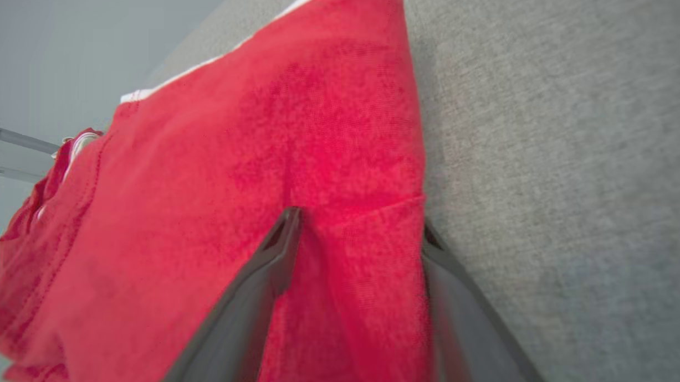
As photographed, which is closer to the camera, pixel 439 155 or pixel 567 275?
pixel 567 275

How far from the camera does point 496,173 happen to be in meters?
0.083

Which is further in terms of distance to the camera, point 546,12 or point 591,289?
point 546,12

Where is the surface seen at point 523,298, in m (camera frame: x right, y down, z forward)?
(0.050, 0.029, 0.074)

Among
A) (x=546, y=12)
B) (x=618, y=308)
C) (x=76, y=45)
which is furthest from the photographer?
(x=76, y=45)

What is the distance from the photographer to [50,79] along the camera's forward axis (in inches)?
25.05

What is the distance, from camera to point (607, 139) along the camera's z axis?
2.78 inches

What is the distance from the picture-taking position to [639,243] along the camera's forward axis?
0.063 m

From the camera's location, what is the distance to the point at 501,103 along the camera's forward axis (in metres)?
0.087

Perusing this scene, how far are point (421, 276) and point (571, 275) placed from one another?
3.8cm

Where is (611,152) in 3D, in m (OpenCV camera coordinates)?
(0.072, -0.010, 0.070)

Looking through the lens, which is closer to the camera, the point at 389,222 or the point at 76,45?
the point at 389,222

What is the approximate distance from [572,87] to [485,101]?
23mm

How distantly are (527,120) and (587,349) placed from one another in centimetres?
6.3

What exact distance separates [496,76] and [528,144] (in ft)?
0.088

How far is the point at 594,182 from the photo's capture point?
2.77 inches

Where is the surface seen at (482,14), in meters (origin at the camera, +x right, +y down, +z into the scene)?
(0.053, -0.065, 0.099)

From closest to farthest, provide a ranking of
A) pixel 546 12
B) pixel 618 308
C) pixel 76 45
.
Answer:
pixel 618 308 < pixel 546 12 < pixel 76 45

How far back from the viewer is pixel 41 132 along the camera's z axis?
78.4 centimetres

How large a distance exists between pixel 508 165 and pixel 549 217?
1.8 cm

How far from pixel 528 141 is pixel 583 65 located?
2.7cm

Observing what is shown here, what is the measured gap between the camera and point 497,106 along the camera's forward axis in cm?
8.8

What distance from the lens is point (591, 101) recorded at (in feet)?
0.244
